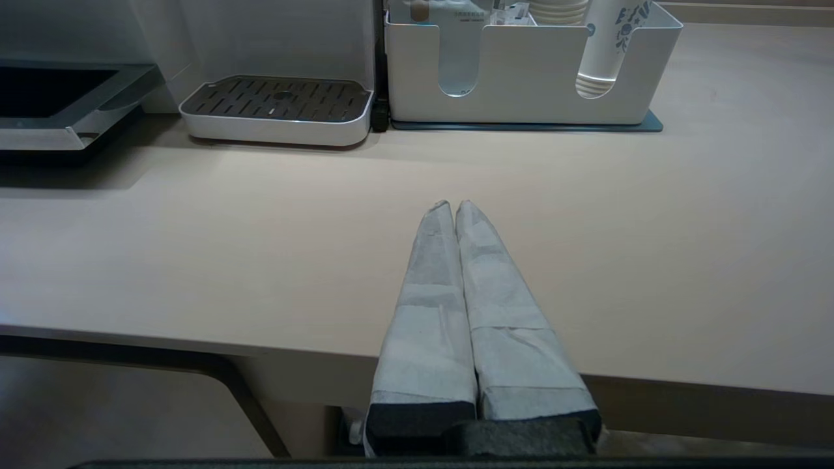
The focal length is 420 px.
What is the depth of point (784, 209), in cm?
37.0
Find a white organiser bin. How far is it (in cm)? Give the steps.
Location: (525, 93)
Endpoints: (533, 26), (539, 122)
Apparent size = √((539 − 533)² + (122 − 26)²) = 96 px
True size ≈ 9.9 cm
Distance = focal length × true size / apparent size = 420 × 9.9 / 96 = 43.3 cm
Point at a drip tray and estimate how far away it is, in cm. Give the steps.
Location: (308, 111)
Endpoints: (180, 104), (368, 114)
Apparent size = √((368 − 180)² + (114 − 104)²) = 188 px
True size ≈ 19.3 cm
Distance = focal length × true size / apparent size = 420 × 19.3 / 188 = 43.1 cm
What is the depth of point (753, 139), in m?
0.454
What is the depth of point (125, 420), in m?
0.367
